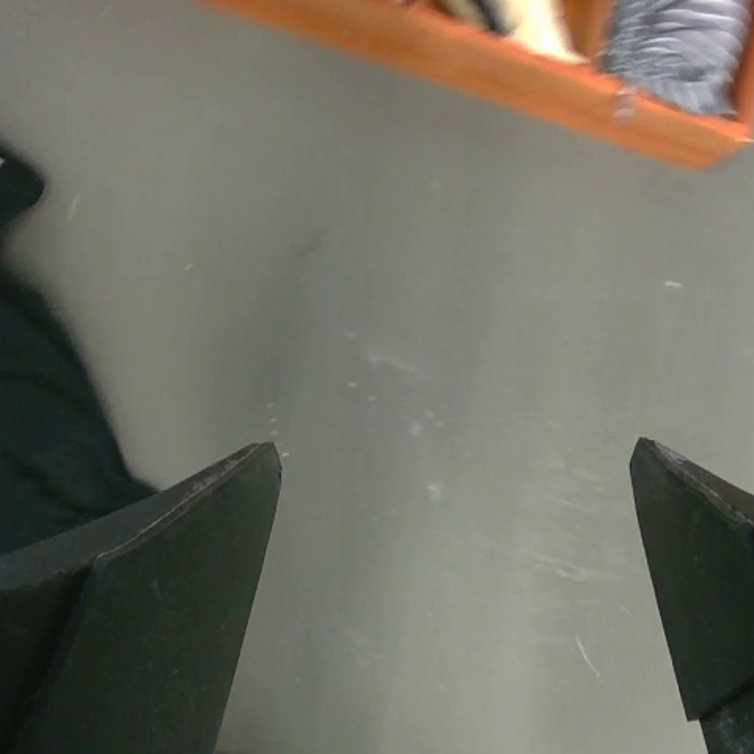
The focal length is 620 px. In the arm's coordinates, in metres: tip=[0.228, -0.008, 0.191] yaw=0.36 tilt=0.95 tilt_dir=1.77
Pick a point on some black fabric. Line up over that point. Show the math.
Black fabric: at (19, 409)
Spot straight below the gripper: (386, 435)
Gap right in the image: about -0.166 m
Gap up in the image: about 0.013 m
Image right, in the arm's axes = (cos(yaw), sin(yaw)) = (cos(0.36), sin(0.36)) = (0.936, 0.352)
Image up, in the arm's axes = (-sin(yaw), cos(yaw)) = (-0.352, 0.936)
Move = gap right * image right + gap up * image up = -0.166 * (0.936, 0.352) + 0.013 * (-0.352, 0.936) = (-0.160, -0.046) m
Target = tip + move = (0.228, -0.008) + (-0.160, -0.046) = (0.068, -0.054) m
Distance to move = sqrt((-0.160)^2 + (-0.046)^2) = 0.166 m
Lined up already (within 0.02 m)? 0.166 >= 0.02, so no
